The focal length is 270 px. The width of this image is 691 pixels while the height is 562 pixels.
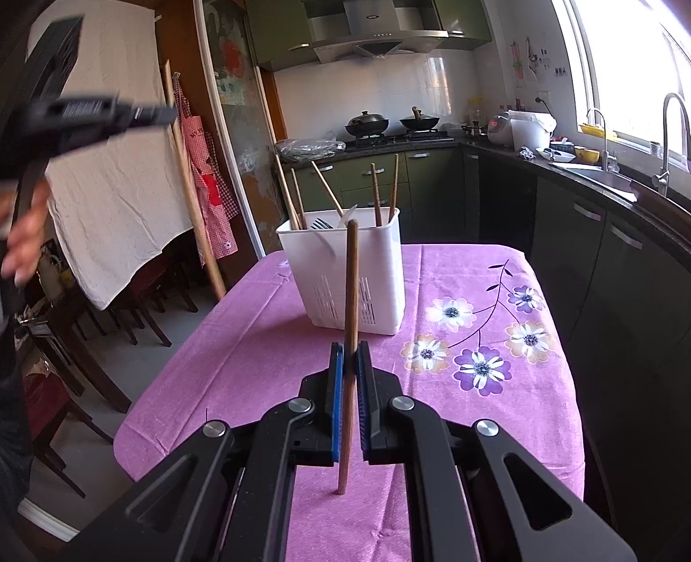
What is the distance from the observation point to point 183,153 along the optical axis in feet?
3.512

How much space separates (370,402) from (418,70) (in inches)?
99.01

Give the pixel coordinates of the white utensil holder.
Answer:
(318, 271)

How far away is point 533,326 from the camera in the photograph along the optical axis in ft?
1.013

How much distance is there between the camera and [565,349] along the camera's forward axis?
778 mm

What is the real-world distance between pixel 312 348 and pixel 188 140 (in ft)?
4.224

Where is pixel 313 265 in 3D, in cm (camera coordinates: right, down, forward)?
(-3.9, -1.9, 33.4)

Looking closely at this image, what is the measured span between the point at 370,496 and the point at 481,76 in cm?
264.7

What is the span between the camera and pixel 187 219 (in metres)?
1.222

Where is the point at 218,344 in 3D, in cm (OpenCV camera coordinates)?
(-21.3, 10.5, 41.3)

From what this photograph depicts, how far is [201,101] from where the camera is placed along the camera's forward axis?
100.2cm

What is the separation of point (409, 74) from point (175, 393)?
2.495 m

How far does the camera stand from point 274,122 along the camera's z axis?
1.849 meters

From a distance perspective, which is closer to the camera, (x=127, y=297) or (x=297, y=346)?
(x=297, y=346)

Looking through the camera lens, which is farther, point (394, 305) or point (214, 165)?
point (214, 165)

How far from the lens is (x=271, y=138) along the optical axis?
1778 mm

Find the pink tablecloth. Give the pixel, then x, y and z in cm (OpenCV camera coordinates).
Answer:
(259, 349), at (-12.9, 10.2, 38.7)

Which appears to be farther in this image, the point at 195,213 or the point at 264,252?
the point at 264,252

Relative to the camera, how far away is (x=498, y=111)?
61.68 inches
